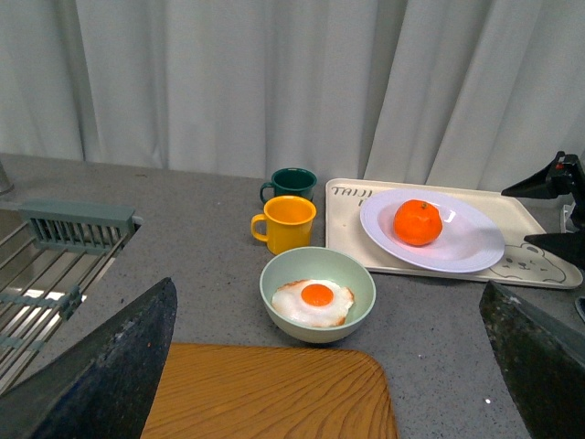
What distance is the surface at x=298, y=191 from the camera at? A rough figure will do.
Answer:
Roughly 584mm.
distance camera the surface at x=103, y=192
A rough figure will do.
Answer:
Roughly 691mm.
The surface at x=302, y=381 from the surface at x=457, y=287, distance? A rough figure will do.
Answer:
Roughly 283mm.
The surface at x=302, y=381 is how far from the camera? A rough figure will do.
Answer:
Roughly 366mm.
